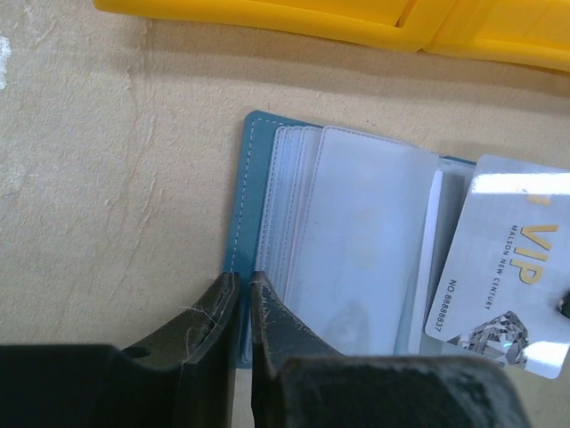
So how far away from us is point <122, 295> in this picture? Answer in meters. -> Roughly 0.140 meters.
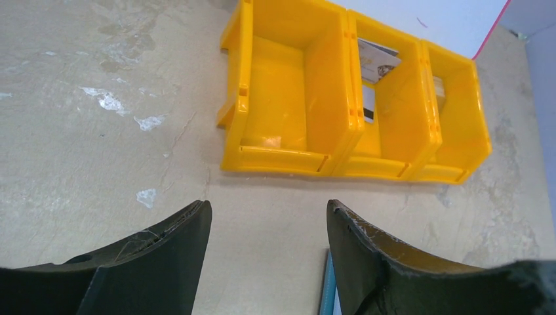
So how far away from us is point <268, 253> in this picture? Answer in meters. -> Roughly 0.291 meters.
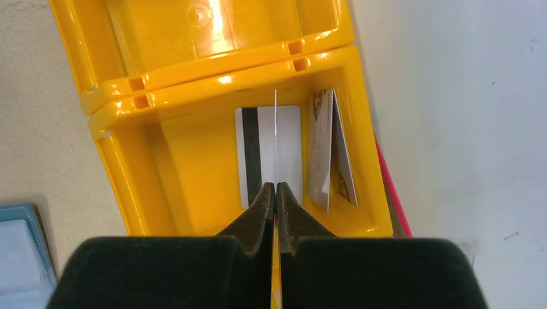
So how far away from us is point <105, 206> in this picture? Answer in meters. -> Roughly 0.231 meters.
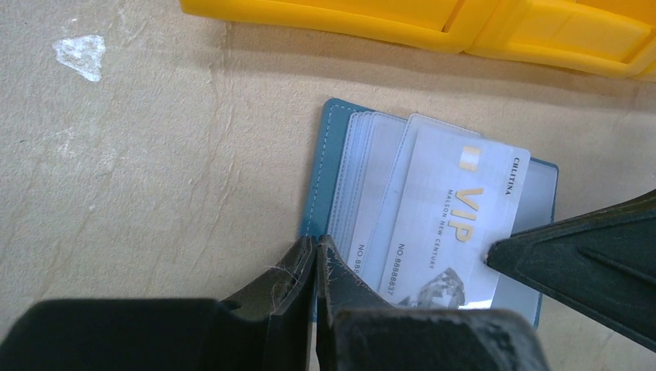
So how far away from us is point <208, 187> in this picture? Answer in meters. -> Roughly 0.140 meters.
